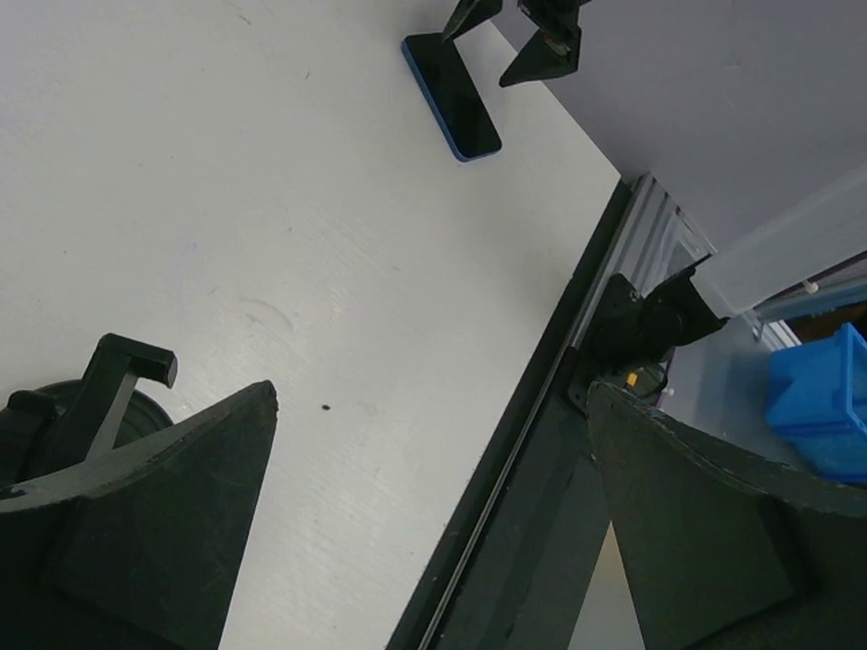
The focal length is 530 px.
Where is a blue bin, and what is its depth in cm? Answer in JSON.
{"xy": [817, 392], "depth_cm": 72.0}
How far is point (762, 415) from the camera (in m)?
0.769
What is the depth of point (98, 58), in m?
0.387
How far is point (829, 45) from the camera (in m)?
0.567
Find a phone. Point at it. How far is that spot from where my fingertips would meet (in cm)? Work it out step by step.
Where the fingertips would meet: at (430, 394), depth: about 14.9 cm
Phone: at (435, 61), depth: about 57.4 cm
Forward = object depth - fingertip depth = 57.4 - 14.9 = 42.5 cm
Right of the fingertips: about 0.0 cm
Down from the fingertips: about -31.2 cm
Distance = sqrt(forward^2 + right^2 + down^2) = sqrt(42.5^2 + 0.0^2 + (-31.2)^2) = 52.7 cm
